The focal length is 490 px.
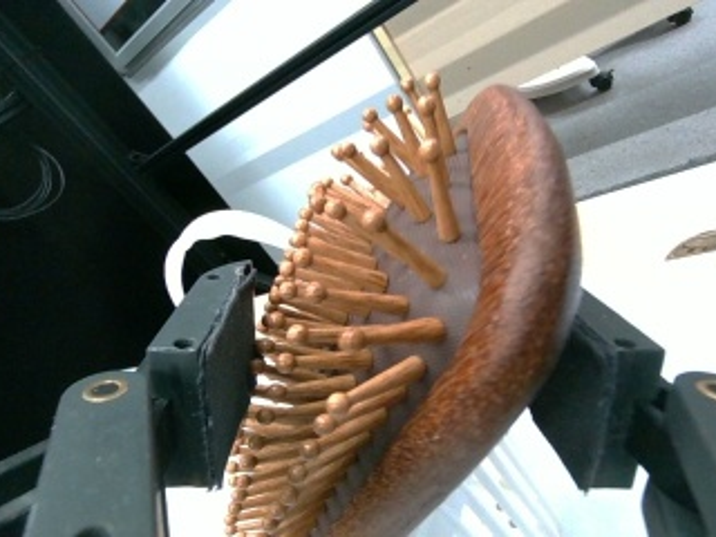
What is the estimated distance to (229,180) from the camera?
1.610m

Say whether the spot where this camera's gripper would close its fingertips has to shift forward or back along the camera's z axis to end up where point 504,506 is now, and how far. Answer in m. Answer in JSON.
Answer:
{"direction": "forward", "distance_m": 0.024}

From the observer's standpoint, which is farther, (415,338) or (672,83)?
(672,83)

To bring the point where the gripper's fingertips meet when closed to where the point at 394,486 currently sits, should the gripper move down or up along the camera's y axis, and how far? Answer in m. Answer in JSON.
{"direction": "down", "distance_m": 0.023}

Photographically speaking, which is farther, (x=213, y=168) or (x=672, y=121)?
(x=213, y=168)

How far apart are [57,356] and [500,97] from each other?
1452mm

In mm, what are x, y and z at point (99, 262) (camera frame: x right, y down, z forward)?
(-741, -16, 1357)

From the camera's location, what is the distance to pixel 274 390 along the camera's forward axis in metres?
0.086

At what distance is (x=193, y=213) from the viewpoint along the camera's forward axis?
1.465m

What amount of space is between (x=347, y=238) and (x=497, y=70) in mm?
1284

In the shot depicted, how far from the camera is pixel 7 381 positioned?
45.40 inches

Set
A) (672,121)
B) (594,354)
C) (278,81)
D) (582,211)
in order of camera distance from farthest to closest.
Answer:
(672,121) → (278,81) → (582,211) → (594,354)

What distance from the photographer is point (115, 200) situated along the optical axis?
1.394m

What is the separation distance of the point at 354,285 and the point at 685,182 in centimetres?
29.5

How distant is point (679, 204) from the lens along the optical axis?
0.958 ft

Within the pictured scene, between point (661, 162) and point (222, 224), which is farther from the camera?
point (661, 162)

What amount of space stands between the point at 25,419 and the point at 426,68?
52.90 inches

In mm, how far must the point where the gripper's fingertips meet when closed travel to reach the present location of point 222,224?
72

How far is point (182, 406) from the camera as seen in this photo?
2.79 inches

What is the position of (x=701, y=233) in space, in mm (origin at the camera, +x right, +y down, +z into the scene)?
(184, -19, 268)

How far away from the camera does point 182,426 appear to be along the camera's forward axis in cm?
7.2

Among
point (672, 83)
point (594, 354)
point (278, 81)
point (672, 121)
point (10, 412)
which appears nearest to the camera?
point (594, 354)

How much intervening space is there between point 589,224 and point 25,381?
1.350 m

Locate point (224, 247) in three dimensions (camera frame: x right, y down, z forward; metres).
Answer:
(-0.411, -0.065, 1.480)

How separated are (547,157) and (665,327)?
18.9 centimetres

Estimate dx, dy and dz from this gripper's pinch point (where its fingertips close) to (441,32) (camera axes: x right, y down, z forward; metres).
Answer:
(0.198, -0.578, 1.069)

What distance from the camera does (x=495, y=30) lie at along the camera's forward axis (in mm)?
1161
